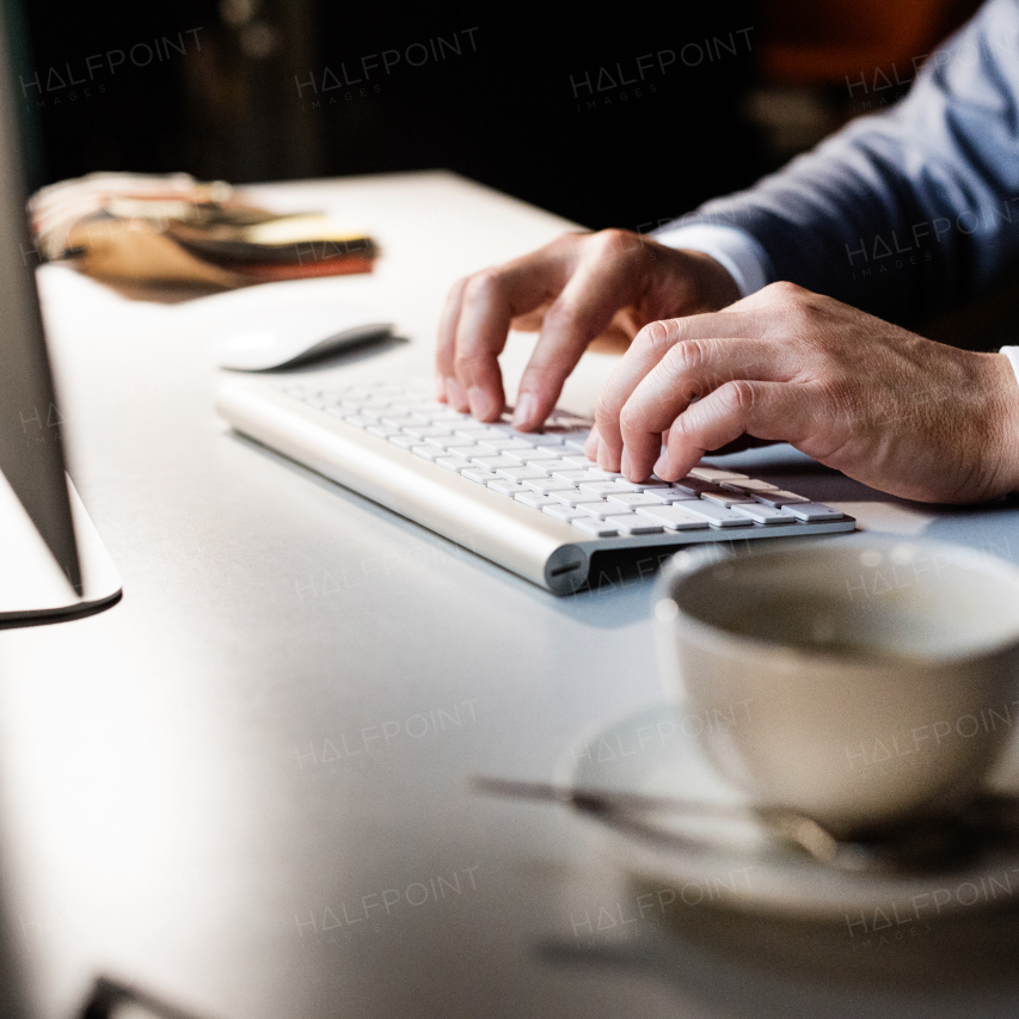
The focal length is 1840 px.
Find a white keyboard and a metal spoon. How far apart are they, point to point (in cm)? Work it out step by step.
White keyboard: at (508, 479), depth ≈ 70.6 cm
Metal spoon: at (820, 840), depth ≈ 48.9 cm
Difference across the image ≈ 13.3 cm
Depth difference = 70.6 - 48.9 = 21.7 cm
Total distance = sqrt(difference across the image^2 + depth difference^2) = sqrt(13.3^2 + 21.7^2) = 25.5 cm
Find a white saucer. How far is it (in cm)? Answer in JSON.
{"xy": [823, 888], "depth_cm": 47.7}
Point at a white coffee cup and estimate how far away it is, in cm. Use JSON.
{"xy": [851, 670], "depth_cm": 44.6}
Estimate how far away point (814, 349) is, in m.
0.75
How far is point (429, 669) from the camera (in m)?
0.59
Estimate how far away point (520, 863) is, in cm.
49.2
